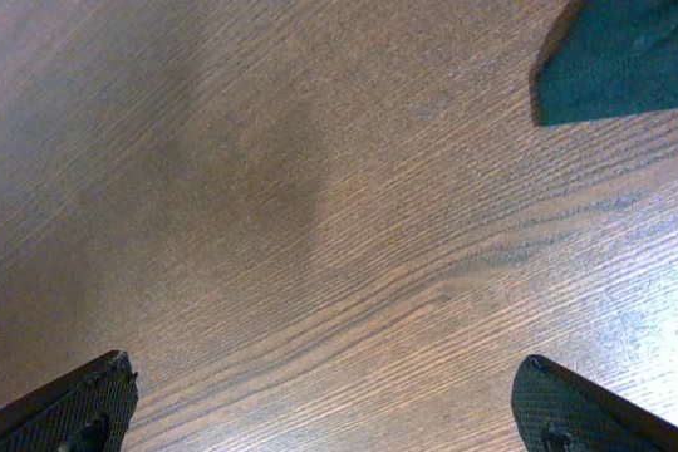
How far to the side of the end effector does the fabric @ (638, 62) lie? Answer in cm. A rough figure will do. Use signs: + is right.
14

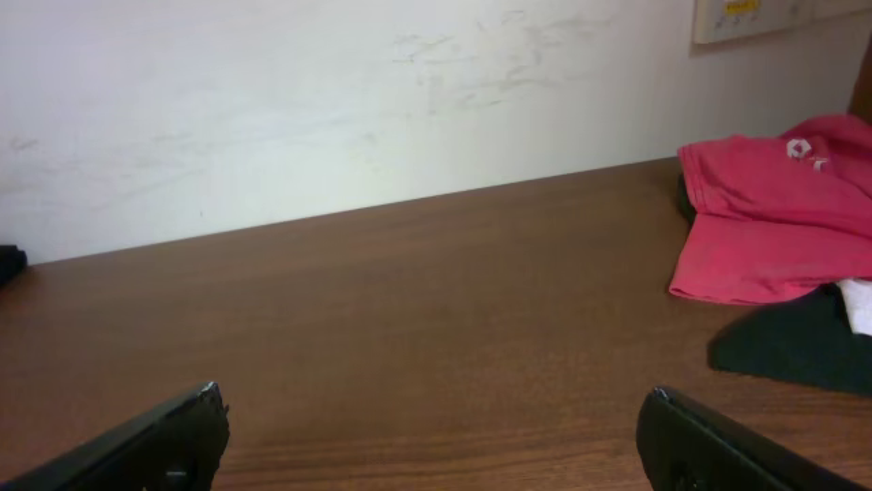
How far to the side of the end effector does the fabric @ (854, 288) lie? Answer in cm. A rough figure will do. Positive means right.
30

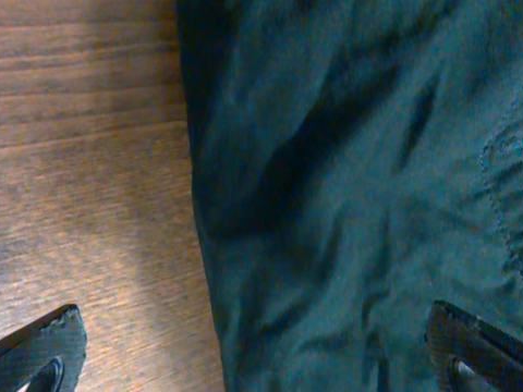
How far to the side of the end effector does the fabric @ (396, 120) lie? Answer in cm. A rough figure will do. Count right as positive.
6

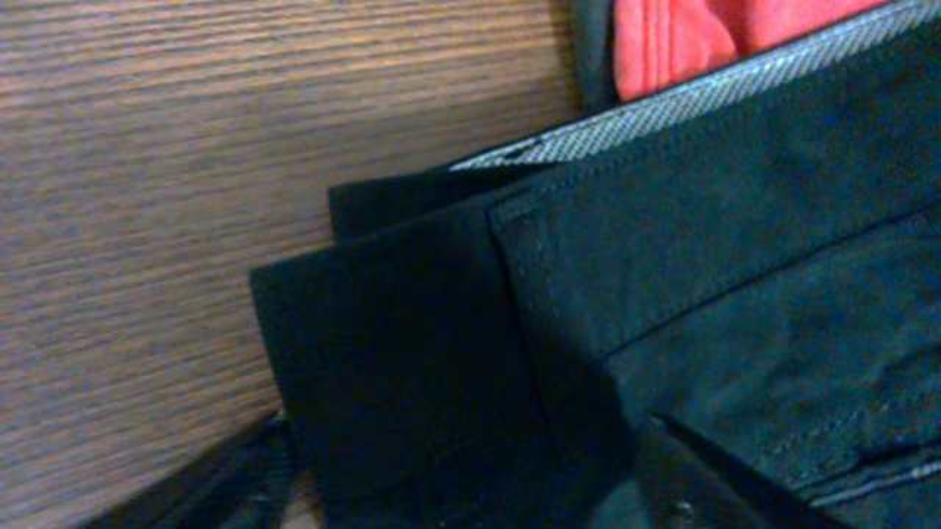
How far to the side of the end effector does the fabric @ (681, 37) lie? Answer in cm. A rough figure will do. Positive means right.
5

